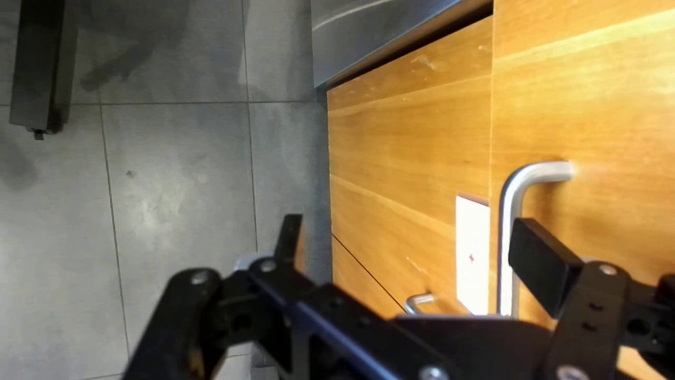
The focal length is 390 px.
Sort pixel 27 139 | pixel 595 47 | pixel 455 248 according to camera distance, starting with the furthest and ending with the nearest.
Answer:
pixel 27 139, pixel 455 248, pixel 595 47

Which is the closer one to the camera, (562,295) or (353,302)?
(353,302)

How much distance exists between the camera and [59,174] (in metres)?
0.801

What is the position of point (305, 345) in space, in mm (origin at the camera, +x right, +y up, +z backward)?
(-8, -38, -95)

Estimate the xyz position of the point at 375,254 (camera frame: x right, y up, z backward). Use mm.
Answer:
(53, -92, -552)

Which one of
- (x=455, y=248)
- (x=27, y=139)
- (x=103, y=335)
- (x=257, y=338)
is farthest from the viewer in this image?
(x=103, y=335)

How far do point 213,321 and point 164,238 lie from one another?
0.852 metres

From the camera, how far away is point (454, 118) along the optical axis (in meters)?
0.334

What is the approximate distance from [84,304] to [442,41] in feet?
2.976

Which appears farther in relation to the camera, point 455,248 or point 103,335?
point 103,335

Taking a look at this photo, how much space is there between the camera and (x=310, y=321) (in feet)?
0.289

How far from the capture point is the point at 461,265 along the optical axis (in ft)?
1.085

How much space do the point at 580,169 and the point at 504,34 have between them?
0.293ft

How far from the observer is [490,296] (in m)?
0.286

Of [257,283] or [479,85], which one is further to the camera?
[479,85]

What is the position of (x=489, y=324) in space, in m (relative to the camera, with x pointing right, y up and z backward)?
(0.037, -0.033, -0.096)

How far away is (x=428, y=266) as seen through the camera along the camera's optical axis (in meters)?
0.397

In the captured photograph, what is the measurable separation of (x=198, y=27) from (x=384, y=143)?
0.556 metres

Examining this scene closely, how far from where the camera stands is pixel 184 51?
0.817 m

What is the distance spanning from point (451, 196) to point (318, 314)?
279 mm

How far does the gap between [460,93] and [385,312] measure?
0.325 metres

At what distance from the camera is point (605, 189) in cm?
16.0

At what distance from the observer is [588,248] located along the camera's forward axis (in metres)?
0.169
